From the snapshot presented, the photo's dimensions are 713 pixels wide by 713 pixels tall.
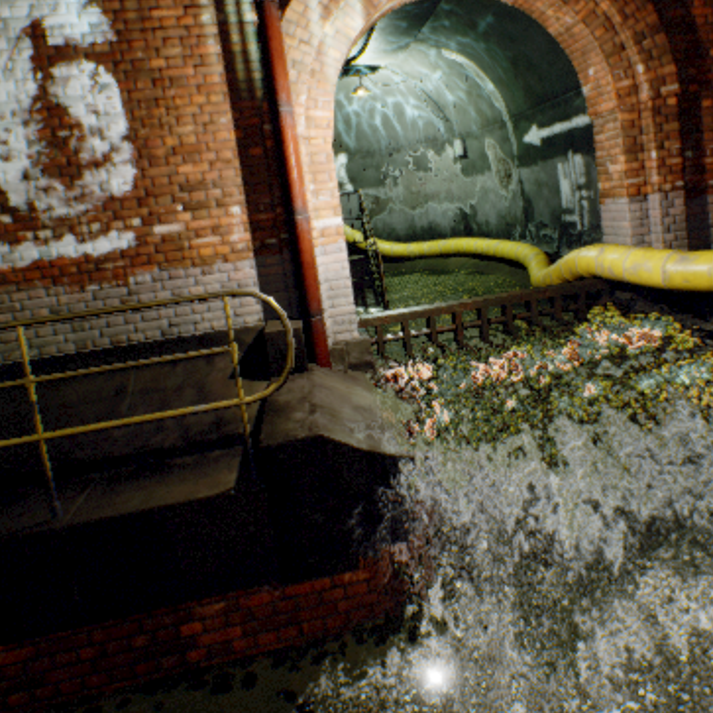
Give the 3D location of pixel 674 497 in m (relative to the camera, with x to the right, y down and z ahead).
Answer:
(2.62, 1.14, 5.09)

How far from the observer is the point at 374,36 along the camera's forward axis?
9.99 metres

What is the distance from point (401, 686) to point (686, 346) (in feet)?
12.8

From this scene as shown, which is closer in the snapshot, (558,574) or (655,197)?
(558,574)

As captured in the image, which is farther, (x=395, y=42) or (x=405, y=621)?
(x=395, y=42)

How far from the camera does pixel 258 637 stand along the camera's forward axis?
4787 millimetres

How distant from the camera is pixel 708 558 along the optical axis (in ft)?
17.2

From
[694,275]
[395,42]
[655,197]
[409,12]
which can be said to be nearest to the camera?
[694,275]

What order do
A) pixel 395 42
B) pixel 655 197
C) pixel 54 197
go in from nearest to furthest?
pixel 54 197
pixel 655 197
pixel 395 42

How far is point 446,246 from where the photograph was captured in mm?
14637

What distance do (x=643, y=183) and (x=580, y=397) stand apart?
8.89 feet

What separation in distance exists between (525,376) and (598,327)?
4.78 feet

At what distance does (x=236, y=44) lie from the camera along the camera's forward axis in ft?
19.3

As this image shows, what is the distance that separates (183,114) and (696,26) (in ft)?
18.3

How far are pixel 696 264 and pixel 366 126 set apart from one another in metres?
10.9

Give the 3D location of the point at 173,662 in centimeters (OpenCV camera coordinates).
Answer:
(-119, 202, 477)

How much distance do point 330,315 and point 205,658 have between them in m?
3.19

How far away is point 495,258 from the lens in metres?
13.0

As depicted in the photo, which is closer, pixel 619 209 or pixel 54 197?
pixel 54 197

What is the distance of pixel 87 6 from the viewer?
18.8 ft

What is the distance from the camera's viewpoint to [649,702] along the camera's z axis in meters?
5.49

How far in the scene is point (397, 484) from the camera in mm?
4530

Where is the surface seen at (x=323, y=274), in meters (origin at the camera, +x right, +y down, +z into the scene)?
(-0.32, -0.89, 6.53)
